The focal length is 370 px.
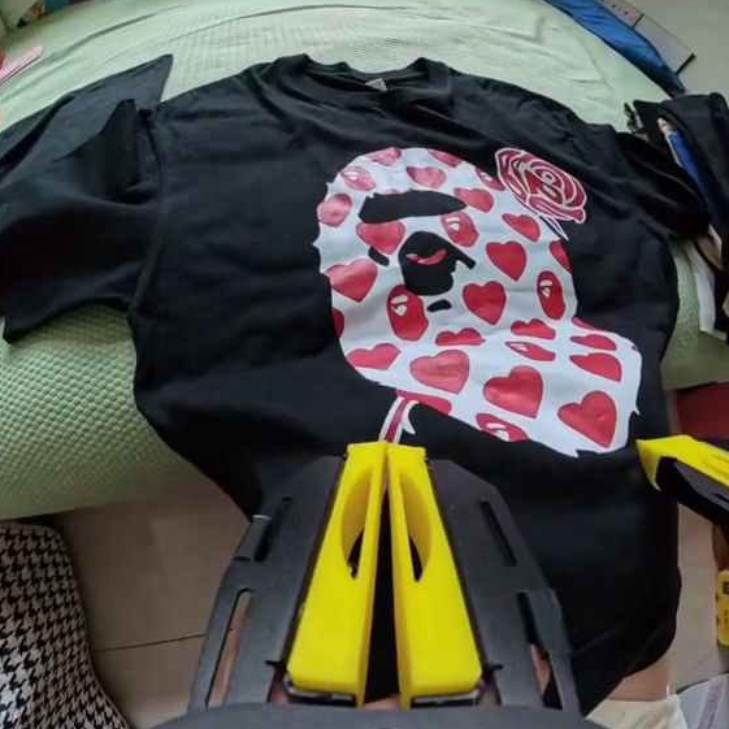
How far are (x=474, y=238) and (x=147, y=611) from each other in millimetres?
844

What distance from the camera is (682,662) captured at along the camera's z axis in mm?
601

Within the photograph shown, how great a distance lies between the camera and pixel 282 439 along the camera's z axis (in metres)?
0.220

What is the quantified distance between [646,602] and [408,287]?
31.4 centimetres

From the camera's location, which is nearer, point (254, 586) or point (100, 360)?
point (254, 586)

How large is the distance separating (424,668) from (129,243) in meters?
0.342

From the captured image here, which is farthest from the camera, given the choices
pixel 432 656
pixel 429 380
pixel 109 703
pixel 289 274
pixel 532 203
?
pixel 109 703

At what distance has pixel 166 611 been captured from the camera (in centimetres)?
56.5

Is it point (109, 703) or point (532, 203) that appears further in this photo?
point (109, 703)

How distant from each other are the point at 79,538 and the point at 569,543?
88.5 centimetres

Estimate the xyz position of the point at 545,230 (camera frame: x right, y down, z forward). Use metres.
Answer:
(0.174, -0.143, 0.337)

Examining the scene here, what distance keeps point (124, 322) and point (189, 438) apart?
12.5cm

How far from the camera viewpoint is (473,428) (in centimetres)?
21.2

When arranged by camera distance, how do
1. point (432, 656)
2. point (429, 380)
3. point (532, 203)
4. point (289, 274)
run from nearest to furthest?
point (432, 656), point (429, 380), point (289, 274), point (532, 203)

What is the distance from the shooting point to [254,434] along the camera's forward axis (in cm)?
22.5

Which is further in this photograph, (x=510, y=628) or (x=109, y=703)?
(x=109, y=703)

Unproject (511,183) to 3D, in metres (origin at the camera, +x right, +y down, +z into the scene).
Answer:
(0.151, -0.205, 0.366)

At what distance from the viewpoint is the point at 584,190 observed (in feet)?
1.198

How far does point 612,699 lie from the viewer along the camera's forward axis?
172 mm

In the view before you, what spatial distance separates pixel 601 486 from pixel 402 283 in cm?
21.2

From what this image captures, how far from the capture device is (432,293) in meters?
0.301

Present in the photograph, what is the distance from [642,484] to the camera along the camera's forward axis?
8.03 inches

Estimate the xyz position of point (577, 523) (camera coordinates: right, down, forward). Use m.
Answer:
(0.138, 0.094, 0.193)
